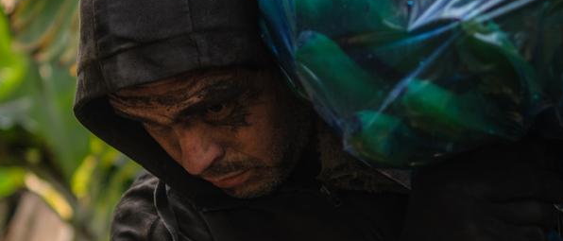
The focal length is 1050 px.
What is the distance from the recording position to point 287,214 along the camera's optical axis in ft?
4.05

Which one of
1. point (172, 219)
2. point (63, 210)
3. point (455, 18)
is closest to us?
point (455, 18)

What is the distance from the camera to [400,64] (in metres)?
0.91

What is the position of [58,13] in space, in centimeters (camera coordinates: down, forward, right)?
(-48, 467, -100)

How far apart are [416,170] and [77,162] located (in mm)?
3500

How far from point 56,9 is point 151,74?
12.3 ft

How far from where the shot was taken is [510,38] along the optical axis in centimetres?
88

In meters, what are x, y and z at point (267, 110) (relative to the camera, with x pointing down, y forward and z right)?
(-0.01, 1.15, -0.02)

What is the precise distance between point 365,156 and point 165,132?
29 cm

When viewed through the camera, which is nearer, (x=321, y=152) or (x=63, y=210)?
(x=321, y=152)

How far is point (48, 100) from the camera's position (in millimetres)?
4557

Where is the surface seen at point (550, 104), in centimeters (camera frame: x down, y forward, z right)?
(-1, 92, 23)

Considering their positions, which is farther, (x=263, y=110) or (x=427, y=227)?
(x=263, y=110)

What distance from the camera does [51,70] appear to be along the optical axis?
15.7 feet

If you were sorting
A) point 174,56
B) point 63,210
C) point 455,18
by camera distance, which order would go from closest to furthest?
point 455,18, point 174,56, point 63,210

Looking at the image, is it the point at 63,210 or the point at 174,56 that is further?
the point at 63,210

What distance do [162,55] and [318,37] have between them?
0.19 metres

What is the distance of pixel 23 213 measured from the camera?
619 cm

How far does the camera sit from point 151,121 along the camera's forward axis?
116 centimetres

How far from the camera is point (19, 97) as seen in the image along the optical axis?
503 centimetres

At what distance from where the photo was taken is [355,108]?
0.95m

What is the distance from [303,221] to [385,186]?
11cm

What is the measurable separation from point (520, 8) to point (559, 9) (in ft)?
0.11
